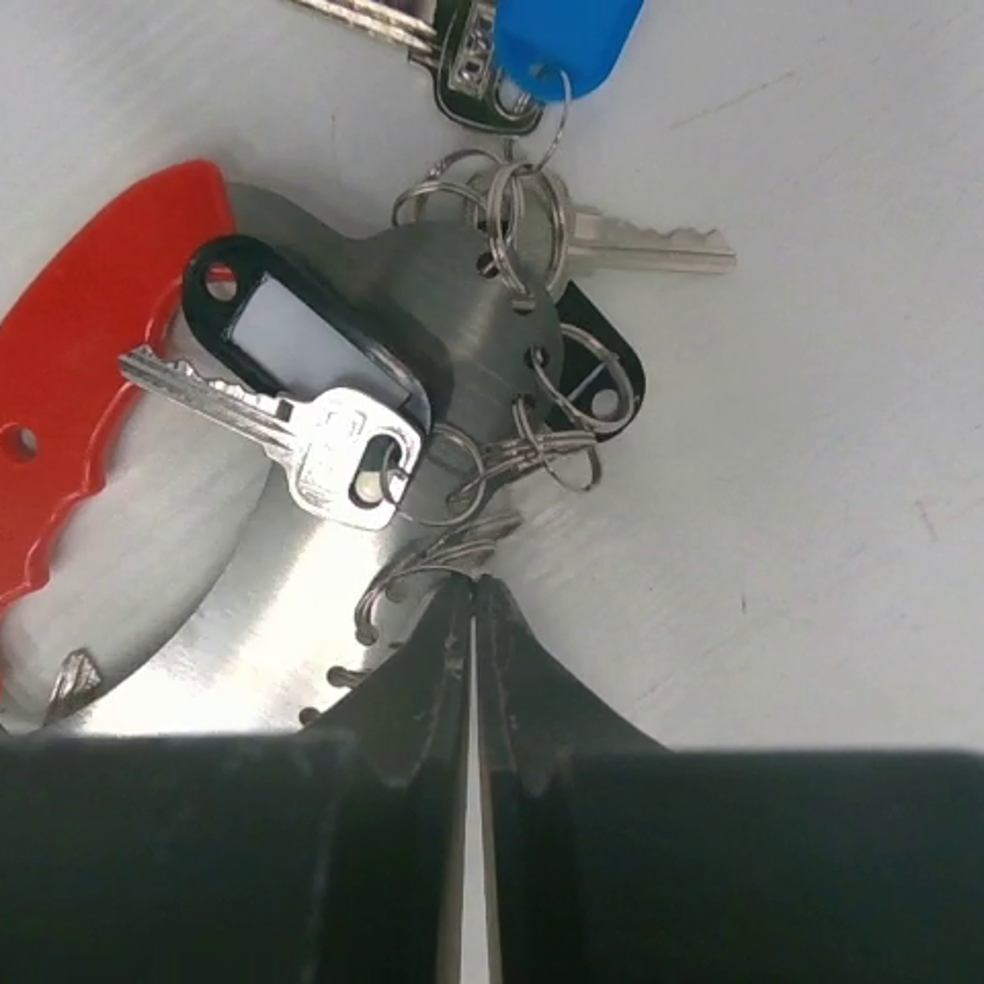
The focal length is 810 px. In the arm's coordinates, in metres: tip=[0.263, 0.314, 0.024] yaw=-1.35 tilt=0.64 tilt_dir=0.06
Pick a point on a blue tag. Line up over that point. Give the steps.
Blue tag: at (548, 39)
Spot straight below the gripper: (463, 567)
Gap right in the picture ≈ 0.013 m
Gap up in the picture ≈ 0.094 m
Picture right, in the arm's axes = (cos(yaw), sin(yaw)) = (cos(-1.35), sin(-1.35)) = (0.219, -0.976)
Picture up, in the arm's axes = (-sin(yaw), cos(yaw)) = (0.976, 0.219)
Move = gap right · picture right + gap up · picture up = 0.013 · (0.219, -0.976) + 0.094 · (0.976, 0.219) = (0.095, 0.008) m
Target = tip + move = (0.263, 0.314) + (0.095, 0.008) = (0.358, 0.322) m
Length of the move = √(0.095² + 0.008²) = 0.095 m
Lined up before moving (within 0.02 m)? 0.095 ≥ 0.02, so no
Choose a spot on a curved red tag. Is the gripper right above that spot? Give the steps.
Curved red tag: at (15, 456)
Spot straight below the gripper: (463, 567)
Gap right in the picture ≈ -0.080 m
Gap up in the picture ≈ 0.027 m
Picture right, in the arm's axes = (cos(yaw), sin(yaw)) = (cos(-1.35), sin(-1.35)) = (0.219, -0.976)
Picture up, in the arm's axes = (-sin(yaw), cos(yaw)) = (0.976, 0.219)
Move = gap right · picture right + gap up · picture up = -0.080 · (0.219, -0.976) + 0.027 · (0.976, 0.219) = (0.009, 0.084) m
Target = tip + move = (0.263, 0.314) + (0.009, 0.084) = (0.272, 0.398) m
Length of the move = √(0.009² + 0.084²) = 0.084 m
Lined up (within 0.02 m)? 0.084 ≥ 0.02, so no
